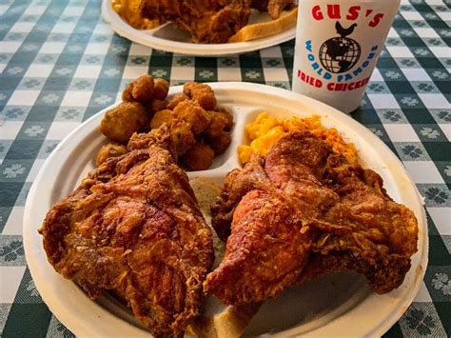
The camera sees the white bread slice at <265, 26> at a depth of 596 millimetres.
